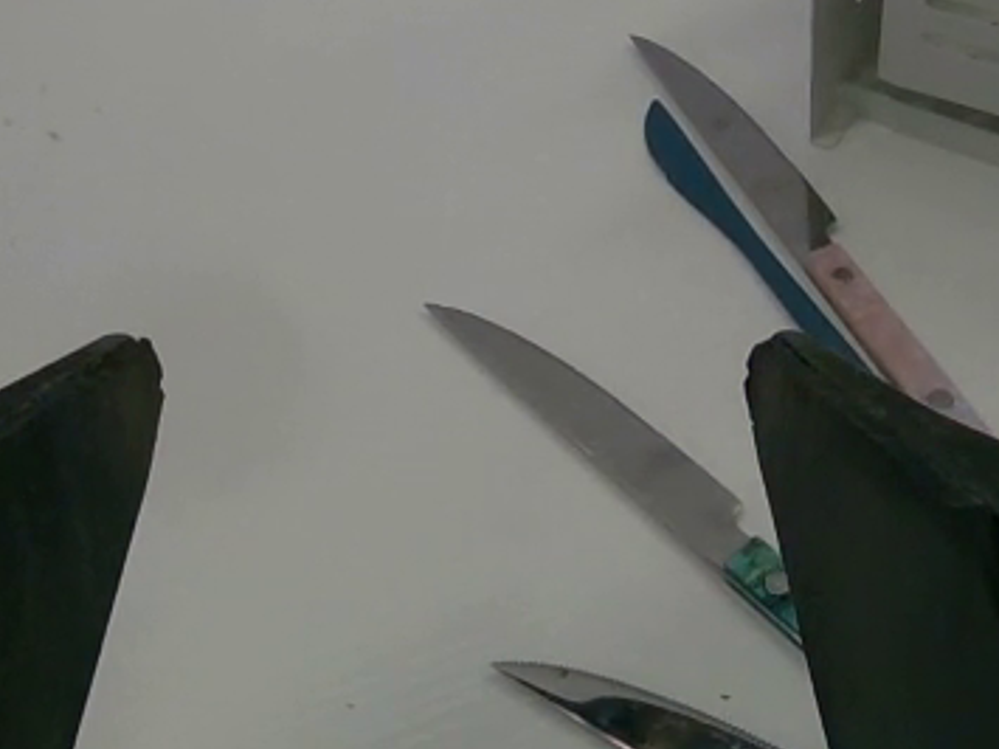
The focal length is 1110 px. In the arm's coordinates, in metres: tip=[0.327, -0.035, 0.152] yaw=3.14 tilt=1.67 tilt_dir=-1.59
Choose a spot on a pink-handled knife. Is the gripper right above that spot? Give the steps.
Pink-handled knife: at (775, 187)
Where the gripper would land: (596, 731)
Offset right in the picture ≈ 0.067 m
Offset up in the picture ≈ 0.156 m
Picture right, in the arm's axes = (cos(yaw), sin(yaw)) = (cos(3.14), sin(3.14)) = (-1.000, 0.002)
Picture up, in the arm's axes = (-sin(yaw), cos(yaw)) = (-0.002, -1.000)
Move = offset right * picture right + offset up * picture up = 0.067 * (-1.000, 0.002) + 0.156 * (-0.002, -1.000) = (-0.067, -0.156) m
Goal = tip + move = (0.327, -0.035) + (-0.067, -0.156) = (0.260, -0.191) m
Length of the move = sqrt((-0.067)^2 + (-0.156)^2) = 0.170 m
Lined up (within 0.02 m)? 0.170 >= 0.02, so no
